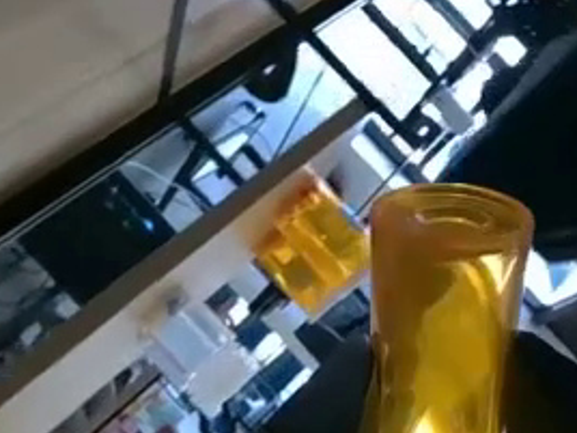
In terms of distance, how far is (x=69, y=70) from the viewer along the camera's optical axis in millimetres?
440

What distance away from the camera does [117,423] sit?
336.6 cm

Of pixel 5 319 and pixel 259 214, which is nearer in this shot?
pixel 259 214

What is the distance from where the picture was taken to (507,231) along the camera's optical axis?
0.331ft

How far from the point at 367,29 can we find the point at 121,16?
3.220 m

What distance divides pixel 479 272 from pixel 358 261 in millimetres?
311

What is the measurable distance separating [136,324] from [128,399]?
10.568 feet

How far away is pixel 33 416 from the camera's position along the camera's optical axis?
1.176 feet

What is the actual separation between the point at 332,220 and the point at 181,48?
20.1 centimetres

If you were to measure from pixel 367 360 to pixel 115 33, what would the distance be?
39.1 centimetres

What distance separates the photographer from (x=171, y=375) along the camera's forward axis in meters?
0.414

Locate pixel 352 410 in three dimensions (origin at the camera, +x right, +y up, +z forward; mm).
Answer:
(7, -22, 77)

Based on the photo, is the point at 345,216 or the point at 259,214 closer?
the point at 259,214

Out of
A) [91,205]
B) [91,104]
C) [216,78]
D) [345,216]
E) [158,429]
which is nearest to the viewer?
[345,216]

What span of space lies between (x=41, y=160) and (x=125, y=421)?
10.167 feet

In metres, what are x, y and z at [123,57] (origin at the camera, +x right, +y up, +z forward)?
(-0.105, 0.103, 0.476)

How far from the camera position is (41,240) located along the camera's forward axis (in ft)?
9.797

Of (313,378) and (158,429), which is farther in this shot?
(158,429)

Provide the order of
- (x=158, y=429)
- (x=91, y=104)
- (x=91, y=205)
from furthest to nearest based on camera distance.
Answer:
(x=158, y=429) → (x=91, y=205) → (x=91, y=104)

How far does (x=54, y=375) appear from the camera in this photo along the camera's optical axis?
32.0 cm

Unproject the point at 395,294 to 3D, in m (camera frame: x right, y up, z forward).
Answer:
(0.016, -0.011, 0.100)

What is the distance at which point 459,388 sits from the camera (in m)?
0.097

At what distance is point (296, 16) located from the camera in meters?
0.399
